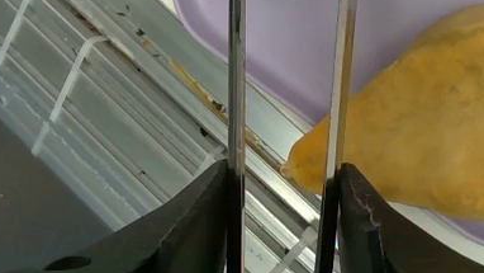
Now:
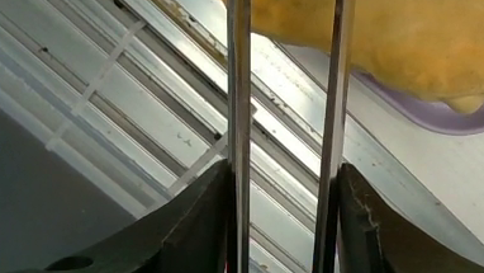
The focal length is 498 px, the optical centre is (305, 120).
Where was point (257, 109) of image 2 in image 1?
hidden
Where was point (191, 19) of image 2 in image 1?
[262, 144]
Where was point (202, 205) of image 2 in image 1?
on the gripper
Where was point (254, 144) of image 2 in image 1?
hidden
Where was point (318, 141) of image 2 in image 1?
hidden
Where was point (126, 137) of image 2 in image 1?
hidden
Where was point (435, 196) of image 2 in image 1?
out of view
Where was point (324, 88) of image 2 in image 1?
hidden
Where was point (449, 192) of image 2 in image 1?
out of view
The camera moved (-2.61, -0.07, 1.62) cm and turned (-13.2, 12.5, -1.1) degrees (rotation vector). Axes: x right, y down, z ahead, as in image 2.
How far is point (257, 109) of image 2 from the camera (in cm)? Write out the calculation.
In image 1: hidden, so can't triangulate
Estimated depth ~ 25.4 cm
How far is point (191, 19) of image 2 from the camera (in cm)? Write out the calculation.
In image 1: (262, 144)
Lens distortion: small
Without the rotation = (262, 144) rotated by (13.2, -12.5, 1.1) degrees = (147, 24)
Parallax in x = 147 - 191 = -44 px
Pixels from centre = 147 - 305 = -158 px
Depth = (focal length * move right - pixels from centre * move ahead) / parallax = (498 * (-2.61) - (-158) * 1.62) / (-44) = (-1299.78 - (-255.96)) / (-44) = -1043.82 / (-44) = 23.7 cm
